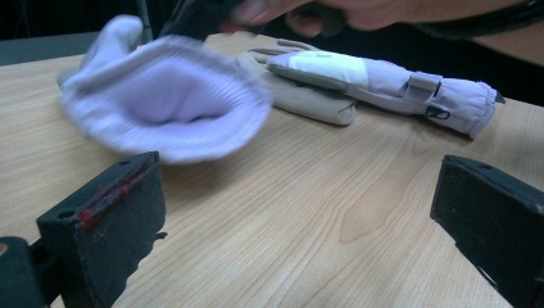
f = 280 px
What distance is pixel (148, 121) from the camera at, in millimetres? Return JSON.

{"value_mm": 188}

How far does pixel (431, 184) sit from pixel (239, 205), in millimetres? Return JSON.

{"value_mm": 146}

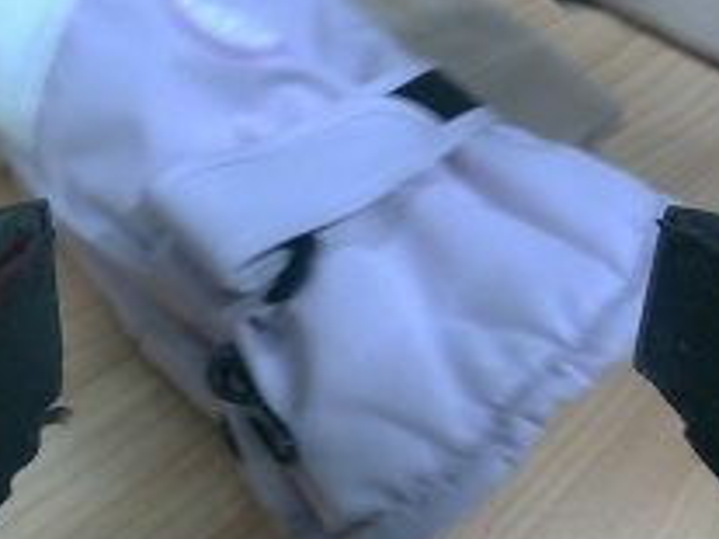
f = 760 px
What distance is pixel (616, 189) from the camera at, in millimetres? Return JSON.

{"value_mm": 169}

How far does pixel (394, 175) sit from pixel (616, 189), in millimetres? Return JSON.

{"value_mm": 50}

